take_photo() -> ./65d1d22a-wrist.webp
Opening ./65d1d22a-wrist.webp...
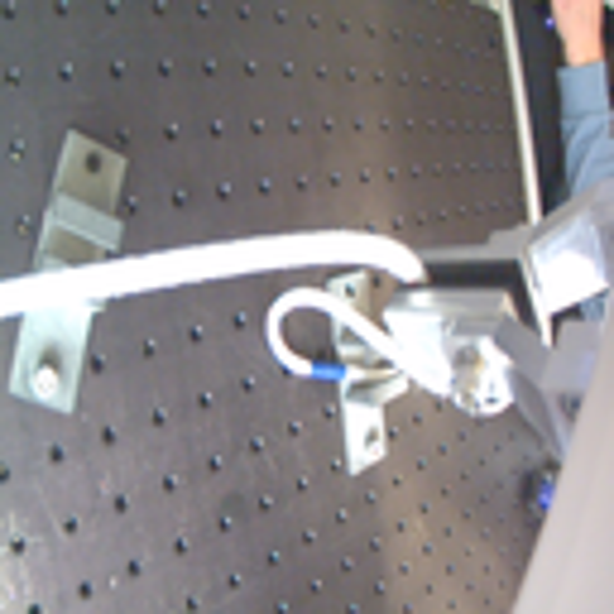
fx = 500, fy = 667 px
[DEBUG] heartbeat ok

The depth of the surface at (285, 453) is 27.3cm.
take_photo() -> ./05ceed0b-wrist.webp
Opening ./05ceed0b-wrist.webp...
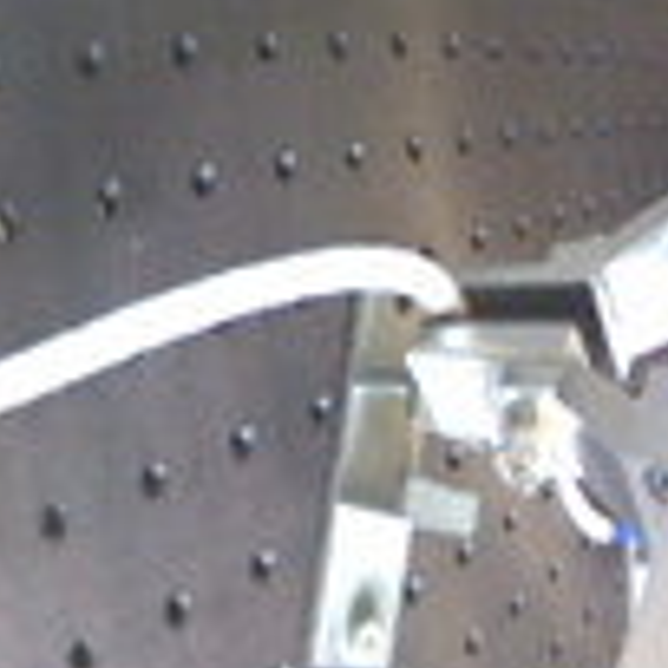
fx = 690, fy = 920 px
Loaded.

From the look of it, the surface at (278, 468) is 17.6cm from the camera.
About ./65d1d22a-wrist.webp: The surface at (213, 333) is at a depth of 24.9cm.
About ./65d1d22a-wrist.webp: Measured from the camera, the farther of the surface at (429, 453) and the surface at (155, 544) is the surface at (429, 453).
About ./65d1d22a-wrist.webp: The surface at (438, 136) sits 36.2cm from the camera.
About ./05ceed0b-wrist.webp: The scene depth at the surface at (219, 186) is 16.7cm.
